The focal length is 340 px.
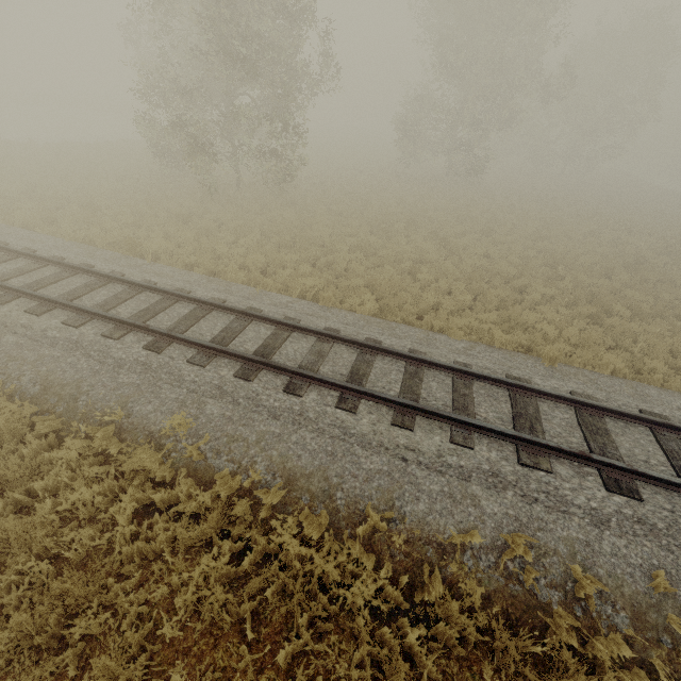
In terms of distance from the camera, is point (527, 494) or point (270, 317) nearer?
point (527, 494)

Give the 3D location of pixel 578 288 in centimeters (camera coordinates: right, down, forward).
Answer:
(886, -192, 1269)

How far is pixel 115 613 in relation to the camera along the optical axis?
424cm

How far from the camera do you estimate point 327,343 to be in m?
8.02

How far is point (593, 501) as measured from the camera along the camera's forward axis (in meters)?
5.45

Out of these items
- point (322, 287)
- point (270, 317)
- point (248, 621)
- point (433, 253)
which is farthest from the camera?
point (433, 253)

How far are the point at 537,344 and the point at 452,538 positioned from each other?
22.4 ft

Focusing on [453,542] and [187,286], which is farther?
[187,286]

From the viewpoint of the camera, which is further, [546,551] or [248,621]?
[546,551]

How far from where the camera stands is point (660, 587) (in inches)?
178

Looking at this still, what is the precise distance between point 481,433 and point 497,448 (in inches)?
13.8

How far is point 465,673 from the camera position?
413cm

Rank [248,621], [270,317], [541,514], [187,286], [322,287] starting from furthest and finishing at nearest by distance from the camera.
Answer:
1. [322,287]
2. [187,286]
3. [270,317]
4. [541,514]
5. [248,621]

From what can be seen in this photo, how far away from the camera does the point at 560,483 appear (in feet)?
18.5

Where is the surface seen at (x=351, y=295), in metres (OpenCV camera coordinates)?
(0.35, -1.43, 10.75)

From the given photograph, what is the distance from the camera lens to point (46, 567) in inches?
166

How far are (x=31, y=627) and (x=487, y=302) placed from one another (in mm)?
12393

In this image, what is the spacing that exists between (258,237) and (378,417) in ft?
34.9

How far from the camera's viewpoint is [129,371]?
6.88 metres

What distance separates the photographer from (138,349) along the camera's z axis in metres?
7.23

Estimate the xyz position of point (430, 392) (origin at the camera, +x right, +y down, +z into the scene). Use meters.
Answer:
(1.88, 1.08, 7.11)

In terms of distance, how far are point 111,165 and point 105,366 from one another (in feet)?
68.0
